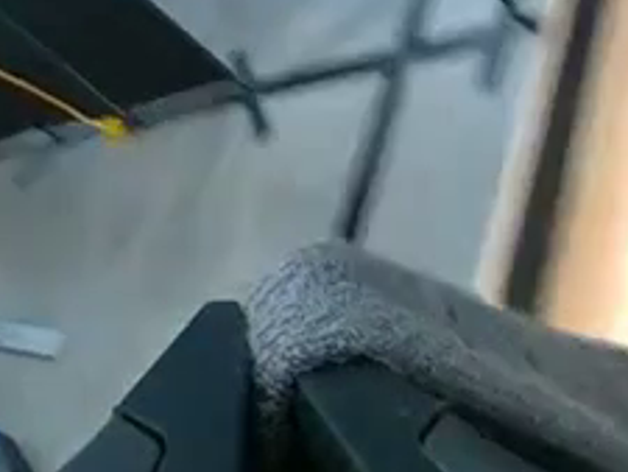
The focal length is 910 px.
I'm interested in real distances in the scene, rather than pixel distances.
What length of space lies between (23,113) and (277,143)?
1.271 m

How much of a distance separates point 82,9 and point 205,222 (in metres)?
0.735

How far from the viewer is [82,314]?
2.682m

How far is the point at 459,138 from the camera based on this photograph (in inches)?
80.80

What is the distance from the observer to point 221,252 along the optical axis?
239.0cm

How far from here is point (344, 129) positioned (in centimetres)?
232.3

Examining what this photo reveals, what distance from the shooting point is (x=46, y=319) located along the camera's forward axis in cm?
281.1

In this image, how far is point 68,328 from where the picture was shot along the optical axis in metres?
2.694

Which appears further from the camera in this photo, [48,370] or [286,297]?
[48,370]

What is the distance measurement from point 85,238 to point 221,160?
1.994 ft

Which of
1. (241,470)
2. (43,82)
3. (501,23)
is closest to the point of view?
(241,470)

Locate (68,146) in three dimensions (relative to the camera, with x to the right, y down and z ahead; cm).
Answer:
(-93.8, -34.1, 334.9)

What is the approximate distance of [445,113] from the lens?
2121 millimetres

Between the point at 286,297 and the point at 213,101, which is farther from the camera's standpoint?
the point at 213,101

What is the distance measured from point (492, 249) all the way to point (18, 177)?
323.8 centimetres

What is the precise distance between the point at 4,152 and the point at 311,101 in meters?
1.744

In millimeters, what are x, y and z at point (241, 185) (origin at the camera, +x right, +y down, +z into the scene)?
(-205, -140, 2489)

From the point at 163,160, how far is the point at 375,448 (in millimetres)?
2809

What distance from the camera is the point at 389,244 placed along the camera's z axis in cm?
202.0

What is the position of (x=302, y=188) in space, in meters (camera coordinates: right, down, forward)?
(-0.035, -0.122, 2.309)

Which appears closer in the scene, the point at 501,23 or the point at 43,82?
the point at 501,23

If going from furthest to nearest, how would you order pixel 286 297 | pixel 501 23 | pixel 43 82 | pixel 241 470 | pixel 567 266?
pixel 43 82 → pixel 501 23 → pixel 567 266 → pixel 286 297 → pixel 241 470

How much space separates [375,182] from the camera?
7.105 ft
